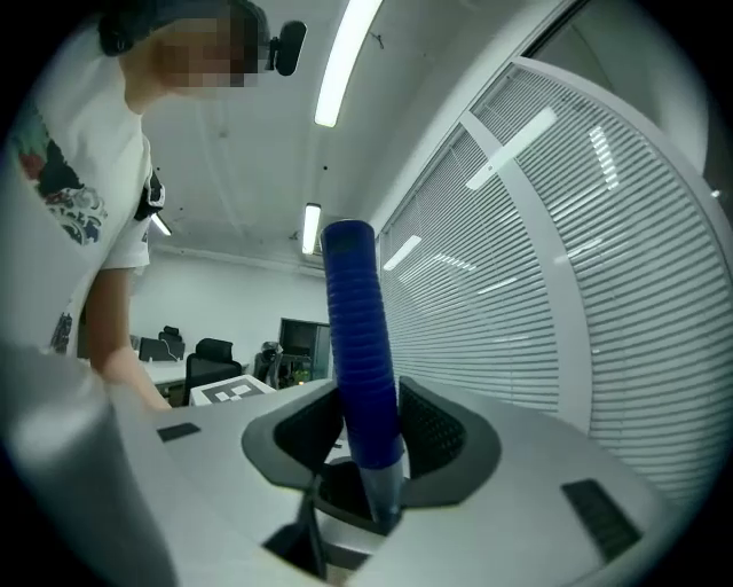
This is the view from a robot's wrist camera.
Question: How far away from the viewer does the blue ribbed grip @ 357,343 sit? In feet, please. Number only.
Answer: 0.3

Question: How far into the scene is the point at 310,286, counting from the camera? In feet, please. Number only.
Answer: 13.4

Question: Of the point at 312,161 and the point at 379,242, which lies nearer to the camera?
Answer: point at 379,242

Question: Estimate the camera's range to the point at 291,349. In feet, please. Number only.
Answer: 12.4

